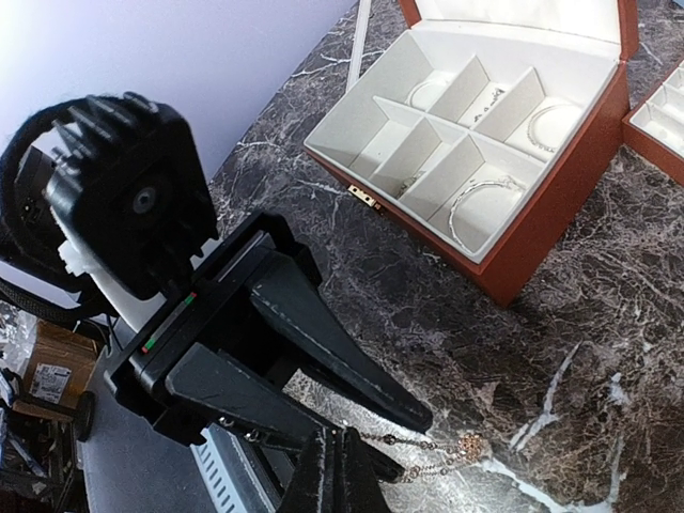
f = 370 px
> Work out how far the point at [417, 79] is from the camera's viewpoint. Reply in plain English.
In camera coordinates, the point at [417, 79] has a depth of 35.1 cm.
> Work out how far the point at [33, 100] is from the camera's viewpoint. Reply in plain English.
In camera coordinates, the point at [33, 100] has a depth of 43.7 cm.
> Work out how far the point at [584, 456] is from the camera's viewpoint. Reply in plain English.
In camera coordinates, the point at [584, 456] has a depth of 14.4 cm.
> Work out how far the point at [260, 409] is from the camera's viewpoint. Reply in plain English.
In camera coordinates, the point at [260, 409] has a depth of 10.4 cm.
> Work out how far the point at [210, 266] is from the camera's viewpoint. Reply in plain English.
In camera coordinates, the point at [210, 266] has a depth of 14.1 cm.
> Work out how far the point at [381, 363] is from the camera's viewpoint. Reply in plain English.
In camera coordinates, the point at [381, 363] has a depth of 25.6 cm.
